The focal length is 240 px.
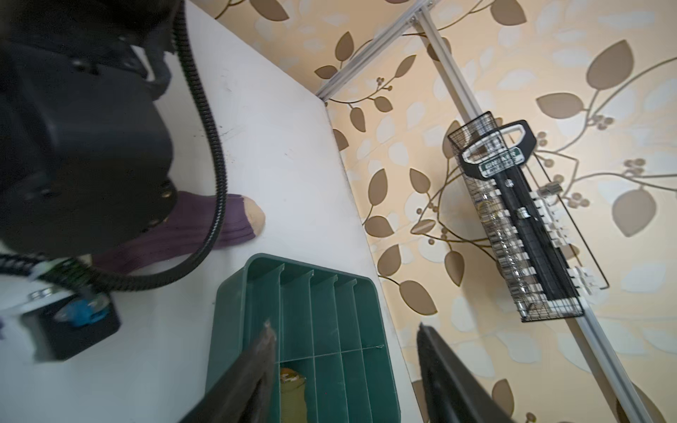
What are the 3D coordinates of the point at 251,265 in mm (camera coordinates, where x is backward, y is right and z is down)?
(-311, -125, 73)

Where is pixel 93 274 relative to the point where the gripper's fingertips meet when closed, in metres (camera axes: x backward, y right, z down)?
(-0.056, -0.160, -0.010)

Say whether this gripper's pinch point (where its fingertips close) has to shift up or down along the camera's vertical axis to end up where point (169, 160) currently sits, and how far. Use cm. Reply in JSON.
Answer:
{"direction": "up", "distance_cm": 6.9}

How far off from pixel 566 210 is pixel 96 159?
27.78 inches

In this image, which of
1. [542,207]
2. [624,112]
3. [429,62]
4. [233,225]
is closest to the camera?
[233,225]

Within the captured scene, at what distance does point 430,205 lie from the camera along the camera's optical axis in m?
0.679

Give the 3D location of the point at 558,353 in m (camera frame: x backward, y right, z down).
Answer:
(-0.498, 0.445, 0.290)

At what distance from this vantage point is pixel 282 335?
14.79 inches

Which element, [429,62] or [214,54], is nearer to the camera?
[214,54]

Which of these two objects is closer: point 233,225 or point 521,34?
point 233,225

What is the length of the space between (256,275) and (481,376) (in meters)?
0.581

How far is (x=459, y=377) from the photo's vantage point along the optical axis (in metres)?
0.072

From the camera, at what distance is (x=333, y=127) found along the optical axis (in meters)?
0.915

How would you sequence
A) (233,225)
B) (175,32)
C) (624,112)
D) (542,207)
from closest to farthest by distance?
(175,32) → (233,225) → (542,207) → (624,112)

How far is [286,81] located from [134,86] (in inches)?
27.71

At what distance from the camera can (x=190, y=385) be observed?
267mm

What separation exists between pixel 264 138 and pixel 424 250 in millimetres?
504

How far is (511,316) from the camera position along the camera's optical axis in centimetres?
54.9

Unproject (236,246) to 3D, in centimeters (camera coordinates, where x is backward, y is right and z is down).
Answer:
(-38.2, -17.7, 6.0)

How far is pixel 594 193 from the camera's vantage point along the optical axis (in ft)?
1.619

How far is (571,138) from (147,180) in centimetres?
73.1

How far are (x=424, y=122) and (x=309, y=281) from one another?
564 mm

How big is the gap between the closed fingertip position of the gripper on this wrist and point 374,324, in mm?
425

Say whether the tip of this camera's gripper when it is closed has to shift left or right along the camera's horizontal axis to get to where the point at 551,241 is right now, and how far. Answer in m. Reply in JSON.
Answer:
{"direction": "right", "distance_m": 0.338}

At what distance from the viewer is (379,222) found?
758 millimetres

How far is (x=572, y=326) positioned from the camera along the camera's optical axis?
0.491 metres

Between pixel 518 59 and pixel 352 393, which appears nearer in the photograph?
pixel 352 393
